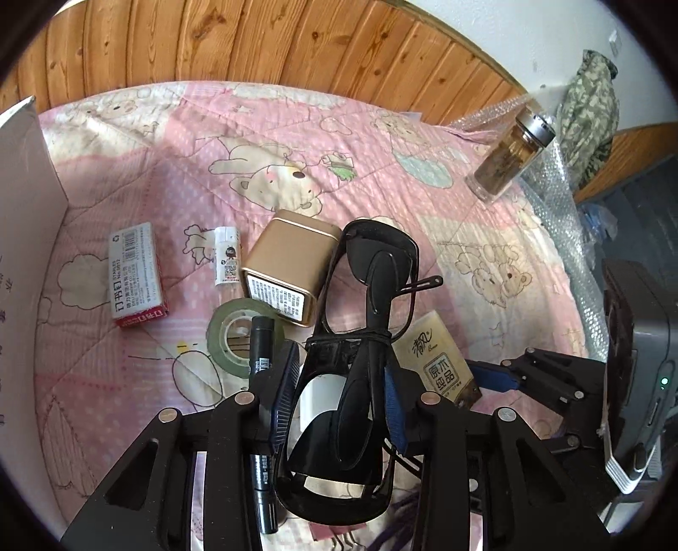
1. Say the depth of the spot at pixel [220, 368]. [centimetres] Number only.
14.0
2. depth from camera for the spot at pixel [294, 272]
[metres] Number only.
0.140
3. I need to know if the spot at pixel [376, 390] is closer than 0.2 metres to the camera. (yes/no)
Yes.
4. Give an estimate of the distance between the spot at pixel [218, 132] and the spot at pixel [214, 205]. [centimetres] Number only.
11.5
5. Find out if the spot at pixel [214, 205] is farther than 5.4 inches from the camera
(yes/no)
Yes.
